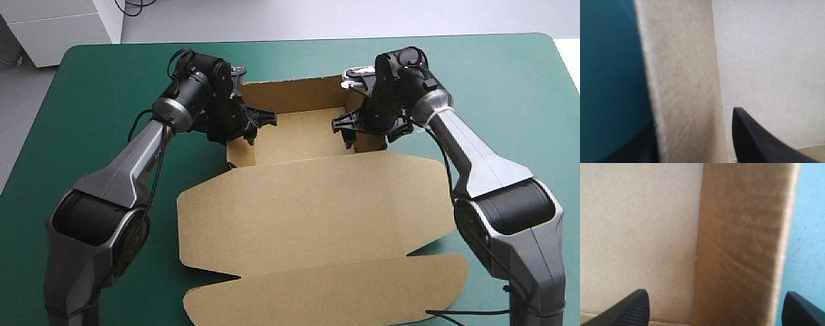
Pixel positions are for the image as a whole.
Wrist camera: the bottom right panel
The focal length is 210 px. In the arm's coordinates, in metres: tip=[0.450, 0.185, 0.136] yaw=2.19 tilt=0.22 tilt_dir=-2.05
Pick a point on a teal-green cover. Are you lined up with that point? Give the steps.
Teal-green cover: pixel (823, 222)
Where the gripper would land: (721, 280)
Gap right in the picture: about 0.076 m
Gap up in the picture: about 0.049 m
Picture right, in the arm's axes = (cos(yaw), sin(yaw)) = (cos(2.19), sin(2.19)) = (-0.580, 0.814)
Picture up, in the arm's axes = (-sin(yaw), cos(yaw)) = (-0.814, -0.580)
Move = gap right * picture right + gap up * picture up = 0.076 * (-0.580, 0.814) + 0.049 * (-0.814, -0.580) = (-0.084, 0.033) m
Goal = tip + move = (0.450, 0.185) + (-0.084, 0.033) = (0.366, 0.218) m
Distance to move = sqrt((-0.084)^2 + 0.033^2) = 0.090 m
Lined up (within 0.02 m)? 0.090 >= 0.02, so no
